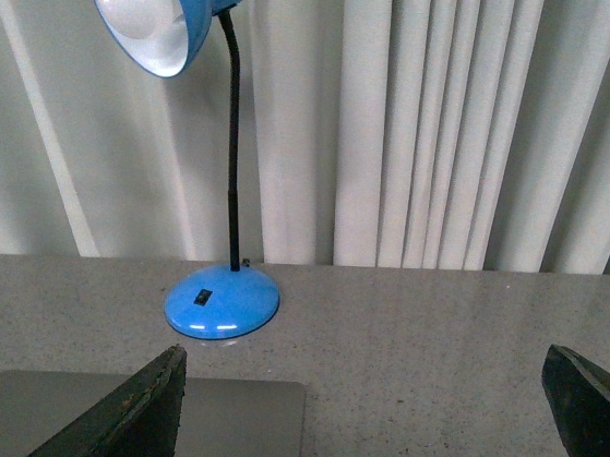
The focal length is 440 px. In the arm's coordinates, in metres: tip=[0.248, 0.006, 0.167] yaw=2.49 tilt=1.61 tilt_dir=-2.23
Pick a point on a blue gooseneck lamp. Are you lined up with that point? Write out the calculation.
Blue gooseneck lamp: pixel (220, 302)
Where the gripper would land if lowered vertically: below the image
Gap right in the image ≈ -0.132 m
Gap up in the image ≈ 0.352 m
Image right, in the arm's axes = (cos(yaw), sin(yaw)) = (cos(2.49), sin(2.49)) = (-0.795, 0.606)
Image up, in the arm's axes = (-sin(yaw), cos(yaw)) = (-0.606, -0.795)
Move = gap right × image right + gap up × image up = -0.132 × (-0.795, 0.606) + 0.352 × (-0.606, -0.795) = (-0.108, -0.360) m
Target = tip + move = (0.248, 0.006) + (-0.108, -0.360) = (0.140, -0.354) m
Distance to move = √((-0.108)² + (-0.360)²) = 0.376 m
Lined up (within 0.02 m)? 0.376 ≥ 0.02, so no
